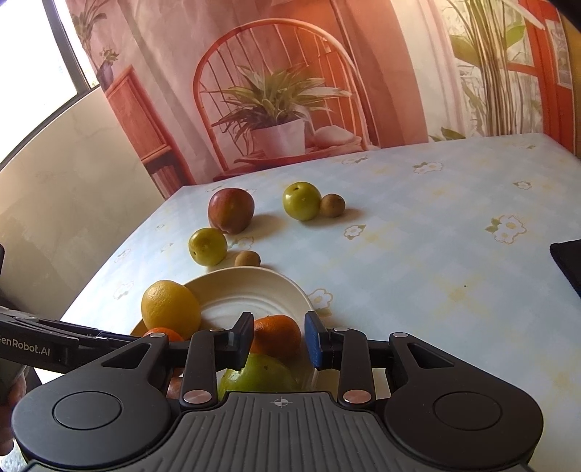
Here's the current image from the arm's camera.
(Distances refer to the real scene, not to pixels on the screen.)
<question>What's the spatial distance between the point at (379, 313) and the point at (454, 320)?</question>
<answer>about 5.9 centimeters</answer>
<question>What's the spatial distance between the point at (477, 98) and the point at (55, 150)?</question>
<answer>about 134.2 centimeters</answer>
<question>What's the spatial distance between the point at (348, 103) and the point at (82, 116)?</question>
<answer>about 99.1 centimeters</answer>
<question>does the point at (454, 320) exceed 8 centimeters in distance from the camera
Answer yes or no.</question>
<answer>yes</answer>
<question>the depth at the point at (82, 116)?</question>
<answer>about 76.3 centimeters</answer>
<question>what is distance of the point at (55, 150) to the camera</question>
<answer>about 74.9 centimeters</answer>
